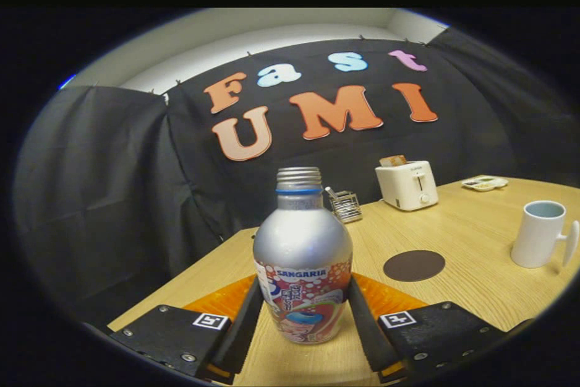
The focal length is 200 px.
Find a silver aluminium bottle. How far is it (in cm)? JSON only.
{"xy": [302, 247], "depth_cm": 9.7}
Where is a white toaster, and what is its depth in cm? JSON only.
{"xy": [407, 185], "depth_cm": 50.2}
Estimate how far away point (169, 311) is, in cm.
6.5
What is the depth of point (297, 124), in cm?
83.5
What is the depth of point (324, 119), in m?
0.809
